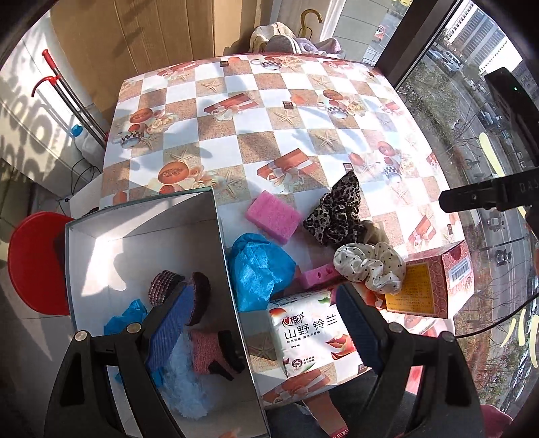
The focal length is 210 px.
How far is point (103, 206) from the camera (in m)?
0.275
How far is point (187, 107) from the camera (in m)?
0.338
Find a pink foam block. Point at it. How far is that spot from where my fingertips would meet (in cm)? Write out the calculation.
Where the fingertips would meet: pixel (264, 283), depth ~ 13.1 cm
Pink foam block: pixel (272, 215), depth ~ 28.2 cm
Forward = object depth - fingertip depth = 28.2 - 13.1 = 15.1 cm
Right of the fingertips ~ 1.1 cm
Down from the fingertips ~ -5.5 cm
Total distance = sqrt(forward**2 + right**2 + down**2) = sqrt(15.1**2 + 1.1**2 + (-5.5)**2) = 16.1 cm
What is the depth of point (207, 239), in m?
0.283
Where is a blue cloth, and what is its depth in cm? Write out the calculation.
Position in the image: (261, 268)
Opposite edges: (259, 234), (266, 307)
Size in the image = sqrt((266 - 259)**2 + (307 - 234)**2) = 73 px
Real size ~ 8.9 cm
Distance from the camera = focal length * real size / size in the image = 210 * 8.9 / 73 = 25.6 cm
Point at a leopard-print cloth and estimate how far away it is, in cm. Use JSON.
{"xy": [336, 224], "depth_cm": 28.0}
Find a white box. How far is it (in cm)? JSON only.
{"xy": [117, 248], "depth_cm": 26.2}
